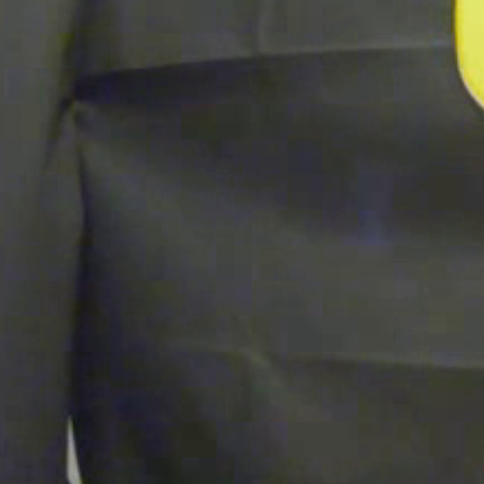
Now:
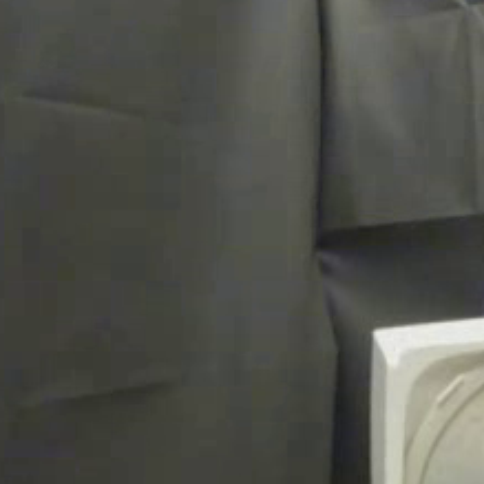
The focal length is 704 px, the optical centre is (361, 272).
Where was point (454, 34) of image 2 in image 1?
out of view
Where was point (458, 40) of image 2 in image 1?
out of view
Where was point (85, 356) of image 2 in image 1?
out of view
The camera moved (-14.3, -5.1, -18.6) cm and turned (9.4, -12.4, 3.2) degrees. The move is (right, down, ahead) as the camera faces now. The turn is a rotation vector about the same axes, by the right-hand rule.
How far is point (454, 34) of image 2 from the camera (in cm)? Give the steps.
Same point in image 1: out of view, so can't triangulate
Estimated depth ≈ 118.9 cm
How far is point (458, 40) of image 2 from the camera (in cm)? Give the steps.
Same point in image 1: out of view, so can't triangulate
Estimated depth ≈ 118.0 cm
